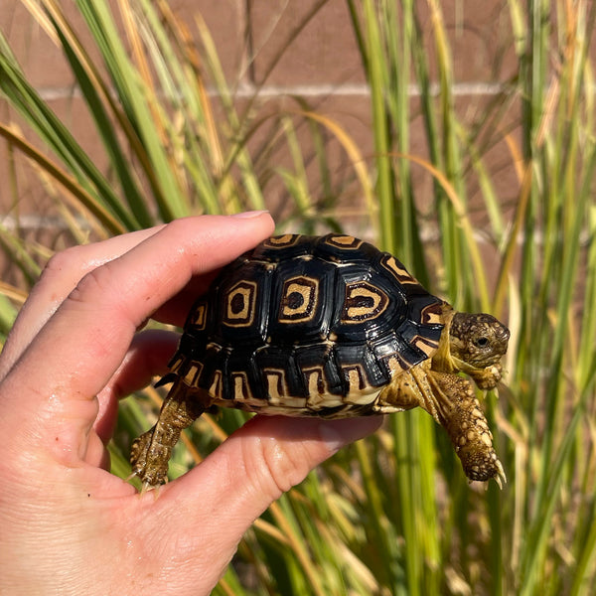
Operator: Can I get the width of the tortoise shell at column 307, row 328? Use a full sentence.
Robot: To fit around the tortoise shell at column 307, row 328, the fingers should spread 5.0cm.
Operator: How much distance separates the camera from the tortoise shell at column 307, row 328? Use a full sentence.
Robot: The camera depth at the tortoise shell at column 307, row 328 is 24.3cm.
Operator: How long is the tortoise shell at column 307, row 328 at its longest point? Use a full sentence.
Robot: The real-world length of the tortoise shell at column 307, row 328 comes to approximately 7.4cm.
